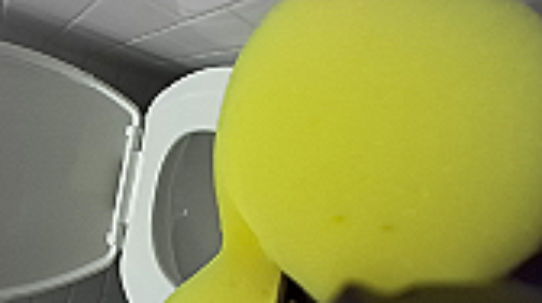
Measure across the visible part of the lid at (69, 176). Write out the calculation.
Actual size ≈ 35.1 cm
Edge pixels: (69, 66), (69, 278)
Size in the image = 278 - 66 = 212 px
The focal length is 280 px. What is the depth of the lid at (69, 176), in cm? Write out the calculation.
Depth = focal length · actual size / size in the image = 280 · 35.1 / 212 = 46.4 cm
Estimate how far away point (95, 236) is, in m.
0.48
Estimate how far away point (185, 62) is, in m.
0.60
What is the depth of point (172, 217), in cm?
48.5
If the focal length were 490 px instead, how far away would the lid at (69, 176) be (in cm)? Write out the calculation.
Depth = focal length · actual size / size in the image = 490 · 35.1 / 212 = 81.1 cm
